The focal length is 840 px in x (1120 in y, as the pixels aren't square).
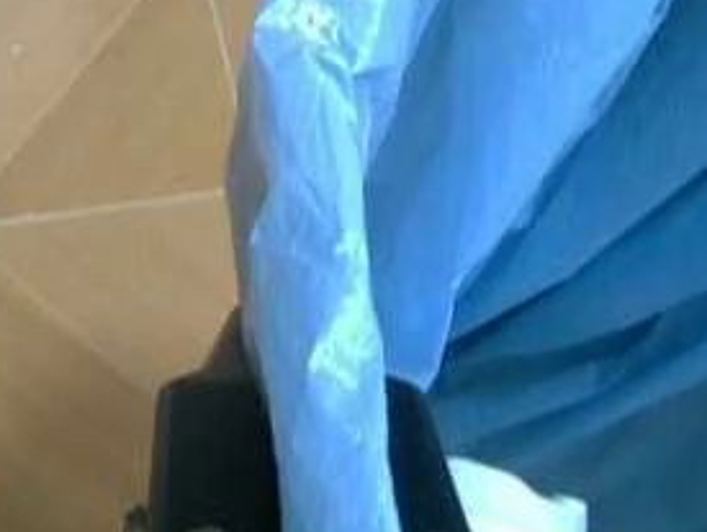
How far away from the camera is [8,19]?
0.59m

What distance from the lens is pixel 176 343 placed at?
0.51 meters

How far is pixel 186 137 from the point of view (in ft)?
1.92

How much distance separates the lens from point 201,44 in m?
0.63

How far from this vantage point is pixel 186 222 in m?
0.55

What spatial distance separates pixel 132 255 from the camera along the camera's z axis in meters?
0.53

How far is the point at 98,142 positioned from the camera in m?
0.56

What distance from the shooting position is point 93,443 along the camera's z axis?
1.530ft

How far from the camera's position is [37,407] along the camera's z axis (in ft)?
1.53
